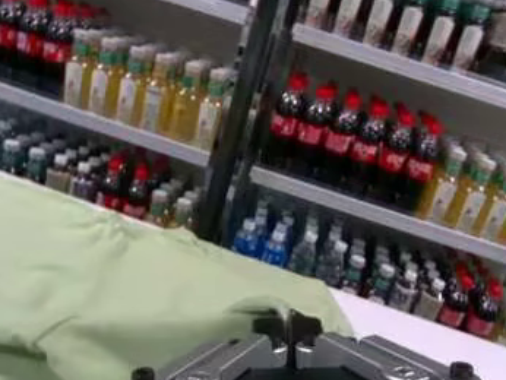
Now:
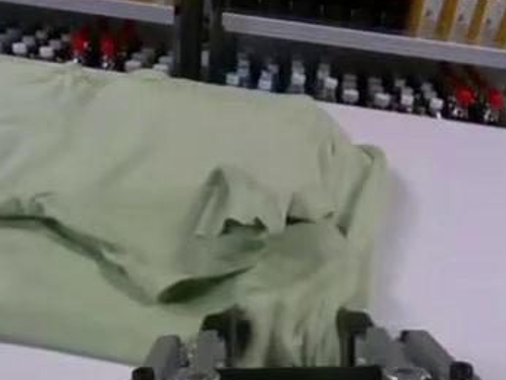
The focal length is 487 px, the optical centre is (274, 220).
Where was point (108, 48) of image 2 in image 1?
[141, 175]
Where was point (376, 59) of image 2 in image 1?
[386, 232]
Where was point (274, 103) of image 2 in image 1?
[289, 283]
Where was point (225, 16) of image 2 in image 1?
[254, 170]
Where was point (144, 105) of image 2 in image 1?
[169, 266]
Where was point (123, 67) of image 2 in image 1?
[151, 197]
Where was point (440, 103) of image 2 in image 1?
[442, 284]
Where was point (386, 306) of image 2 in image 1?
out of view
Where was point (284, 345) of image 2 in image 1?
out of view
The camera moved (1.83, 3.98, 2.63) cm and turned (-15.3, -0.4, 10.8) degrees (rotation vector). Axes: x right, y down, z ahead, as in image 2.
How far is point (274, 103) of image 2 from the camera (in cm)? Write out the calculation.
Same point in image 1: (289, 283)
Lens distortion: small
Without the rotation = (289, 283) rotated by (15.3, 0.4, -10.8) degrees = (292, 149)
Disparity in y = 149 - 103 = 46 px
Pixels from centre = 149 - 220 = -71 px
Depth = (focal length * move down - pixels from centre * move ahead) / disparity = (487 * 3.98 - (-71) * 2.63) / 46 = (1938.26 - (-186.73)) / 46 = 2124.99 / 46 = 46.2 cm
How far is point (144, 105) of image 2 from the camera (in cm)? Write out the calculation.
Same point in image 1: (169, 266)
Lens distortion: small
Without the rotation = (169, 266) rotated by (15.3, 0.4, -10.8) degrees = (170, 155)
Disparity in y = 155 - 105 = 50 px
Pixels from centre = 155 - 220 = -65 px
Depth = (focal length * move down - pixels from centre * move ahead) / disparity = (487 * 3.98 - (-65) * 2.63) / 50 = (1938.26 - (-170.95)) / 50 = 2109.21 / 50 = 42.2 cm
